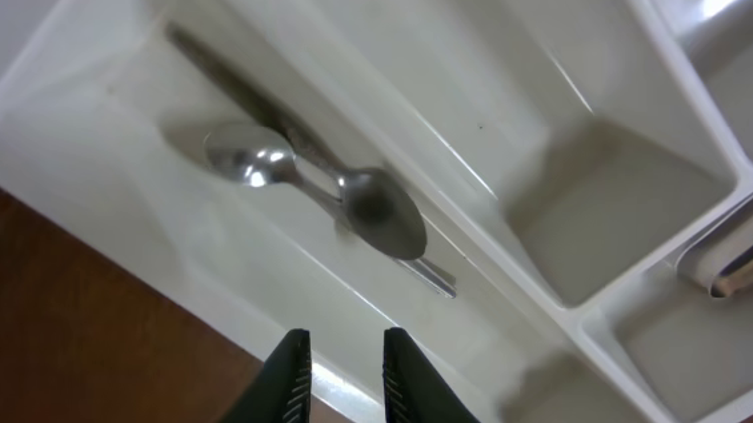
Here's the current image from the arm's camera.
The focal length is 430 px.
Camera distance of the spoon at column 249, row 154?
=> About 0.172 metres from the camera.
how much left or right till im lined up with the spoon at column 249, row 154
=> I'd say 0.039 metres left.
camera image wise should i go up or down to be aiming at the spoon at column 249, row 154
=> Up, toward the spoon at column 249, row 154.
